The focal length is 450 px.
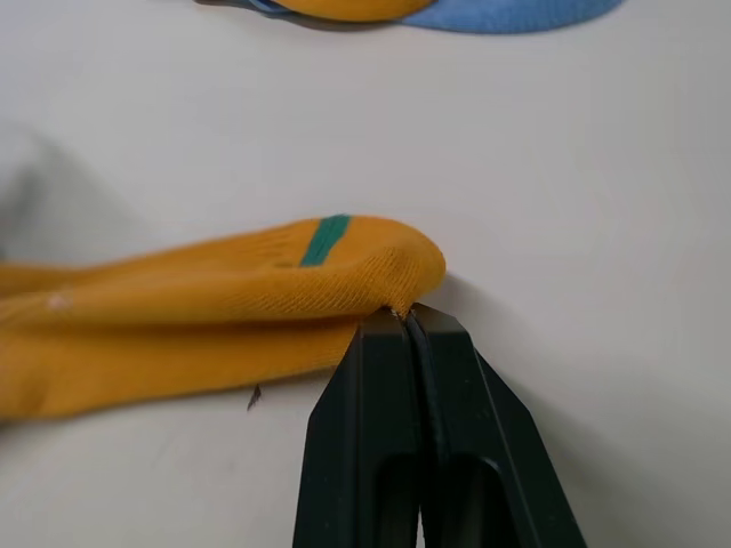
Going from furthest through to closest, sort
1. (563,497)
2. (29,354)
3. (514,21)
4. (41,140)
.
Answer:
(41,140) → (514,21) → (29,354) → (563,497)

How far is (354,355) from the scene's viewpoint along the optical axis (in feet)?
0.24

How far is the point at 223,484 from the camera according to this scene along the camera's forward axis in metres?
0.12

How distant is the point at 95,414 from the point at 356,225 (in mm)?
100

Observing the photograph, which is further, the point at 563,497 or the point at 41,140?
the point at 41,140

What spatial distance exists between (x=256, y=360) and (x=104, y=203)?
12.6 cm

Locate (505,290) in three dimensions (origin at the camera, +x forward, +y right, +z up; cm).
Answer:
(12.8, 4.0, -0.5)

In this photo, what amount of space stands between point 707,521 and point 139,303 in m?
0.15

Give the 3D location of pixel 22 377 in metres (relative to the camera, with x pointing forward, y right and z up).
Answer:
(0.143, -0.110, -0.033)

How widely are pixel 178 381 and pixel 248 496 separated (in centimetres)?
3.9

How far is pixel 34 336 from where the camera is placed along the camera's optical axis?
0.487 ft

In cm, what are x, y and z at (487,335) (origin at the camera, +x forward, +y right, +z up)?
(12.0, 3.3, -1.7)

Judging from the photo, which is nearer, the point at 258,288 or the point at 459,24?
the point at 258,288

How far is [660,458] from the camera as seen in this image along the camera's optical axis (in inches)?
3.84

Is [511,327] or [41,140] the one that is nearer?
[511,327]

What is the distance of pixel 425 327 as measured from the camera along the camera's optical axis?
7.8cm

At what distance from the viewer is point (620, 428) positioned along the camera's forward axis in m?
0.10

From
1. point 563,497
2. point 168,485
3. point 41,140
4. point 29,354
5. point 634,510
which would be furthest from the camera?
point 41,140

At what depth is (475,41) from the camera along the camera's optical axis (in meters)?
0.20

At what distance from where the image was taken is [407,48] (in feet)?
0.69

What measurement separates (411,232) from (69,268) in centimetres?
13.1

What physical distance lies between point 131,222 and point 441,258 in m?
0.14

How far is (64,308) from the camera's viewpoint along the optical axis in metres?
0.14
